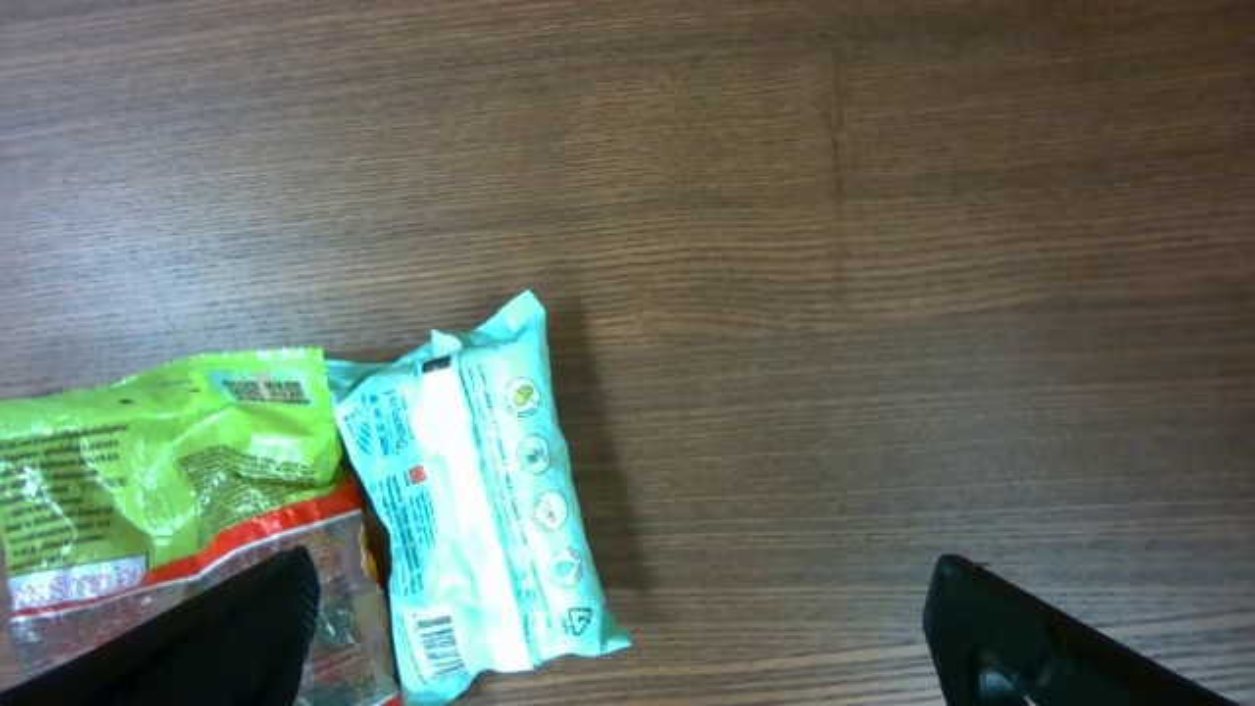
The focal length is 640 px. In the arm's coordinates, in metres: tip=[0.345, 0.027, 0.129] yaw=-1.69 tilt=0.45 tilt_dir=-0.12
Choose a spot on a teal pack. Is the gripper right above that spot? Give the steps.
Teal pack: pixel (446, 414)
Spot straight below the gripper: (623, 455)
Offset right in the picture ≈ -0.057 m
Offset up in the picture ≈ 0.017 m
Picture right, in the arm's axes = (cos(yaw), sin(yaw)) = (cos(-1.69), sin(-1.69)) = (-0.119, -0.993)
Picture up, in the arm's axes = (-sin(yaw), cos(yaw)) = (0.993, -0.119)
Move = offset right · picture right + offset up · picture up = -0.057 · (-0.119, -0.993) + 0.017 · (0.993, -0.119) = (0.024, 0.055) m
Goal = tip + move = (0.345, 0.027) + (0.024, 0.055) = (0.369, 0.082) m
Length of the move = √(0.024² + 0.055²) = 0.060 m
Lined up (within 0.02 m)? 0.060 ≥ 0.02, so no
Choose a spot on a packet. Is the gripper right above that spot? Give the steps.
Packet: pixel (171, 473)
Spot straight below the gripper: (623, 455)
Offset right in the picture ≈ -0.161 m
Offset up in the picture ≈ -0.006 m
Picture right, in the arm's axes = (cos(yaw), sin(yaw)) = (cos(-1.69), sin(-1.69)) = (-0.119, -0.993)
Picture up, in the arm's axes = (-sin(yaw), cos(yaw)) = (0.993, -0.119)
Move = offset right · picture right + offset up · picture up = -0.161 · (-0.119, -0.993) + (-0.006) · (0.993, -0.119) = (0.013, 0.161) m
Goal = tip + move = (0.345, 0.027) + (0.013, 0.161) = (0.358, 0.188) m
Length of the move = √(0.013² + 0.161²) = 0.162 m
Lined up (within 0.02 m)? 0.162 ≥ 0.02, so no
